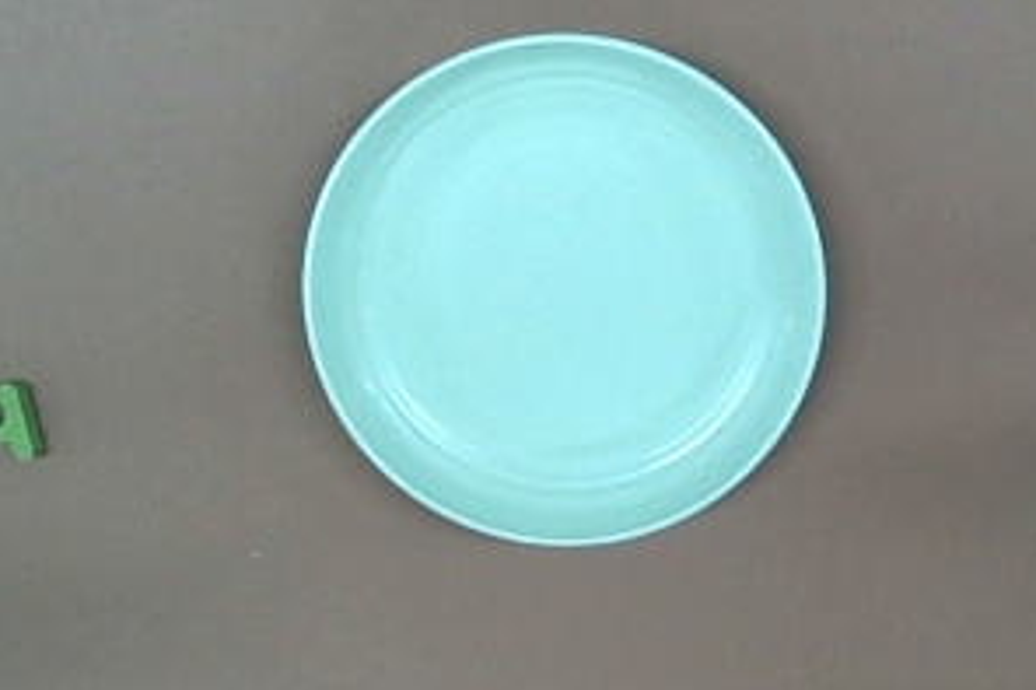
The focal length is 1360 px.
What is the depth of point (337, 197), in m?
0.508
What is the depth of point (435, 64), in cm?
51.8
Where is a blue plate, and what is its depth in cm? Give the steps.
Position in the image: (568, 281)
Edges: (306, 290), (824, 290)
Size in pixels = 824 − 306 = 518 px
Real size ≈ 19.8 cm
Depth = focal length × real size ÷ size in pixels = 1360 × 19.8 ÷ 518 = 52.0 cm
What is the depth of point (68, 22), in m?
0.510
